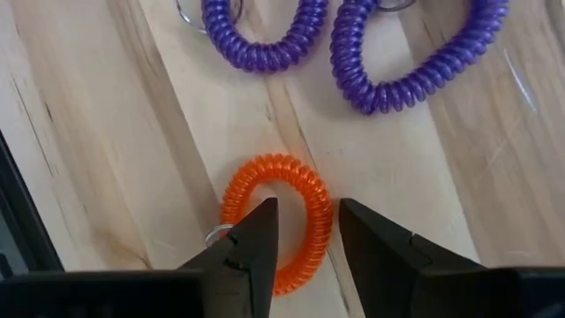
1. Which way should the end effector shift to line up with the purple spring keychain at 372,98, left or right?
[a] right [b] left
[a] right
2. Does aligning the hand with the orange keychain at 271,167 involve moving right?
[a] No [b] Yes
[a] No
